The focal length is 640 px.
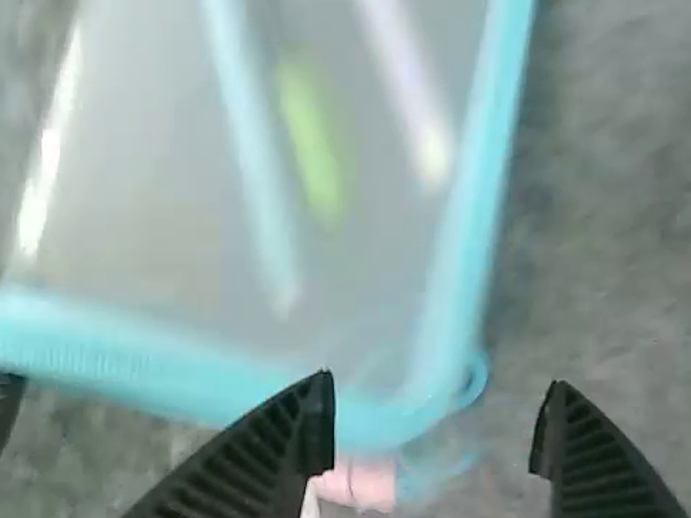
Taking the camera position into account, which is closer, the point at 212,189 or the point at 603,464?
the point at 603,464

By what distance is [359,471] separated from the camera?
251mm

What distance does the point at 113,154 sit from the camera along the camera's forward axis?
0.809 feet

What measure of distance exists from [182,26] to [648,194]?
190mm

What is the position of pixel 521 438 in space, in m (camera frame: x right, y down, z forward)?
(0.070, 0.072, 0.249)

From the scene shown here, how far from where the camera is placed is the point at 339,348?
0.245m

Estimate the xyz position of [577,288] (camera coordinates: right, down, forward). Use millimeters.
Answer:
(92, 12, 249)

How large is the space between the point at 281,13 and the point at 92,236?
0.108 meters

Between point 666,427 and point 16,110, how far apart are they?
276mm

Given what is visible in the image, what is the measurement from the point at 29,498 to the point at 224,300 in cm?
11.3

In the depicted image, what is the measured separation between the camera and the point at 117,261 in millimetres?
248

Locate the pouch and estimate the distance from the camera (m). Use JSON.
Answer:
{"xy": [267, 163], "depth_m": 0.244}

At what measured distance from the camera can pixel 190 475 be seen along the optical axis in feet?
0.317

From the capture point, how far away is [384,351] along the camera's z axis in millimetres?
244

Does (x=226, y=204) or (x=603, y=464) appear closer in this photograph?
(x=603, y=464)

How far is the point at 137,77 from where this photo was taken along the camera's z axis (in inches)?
9.67

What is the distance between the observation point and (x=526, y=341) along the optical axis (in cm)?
24.7

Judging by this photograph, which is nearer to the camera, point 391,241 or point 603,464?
point 603,464
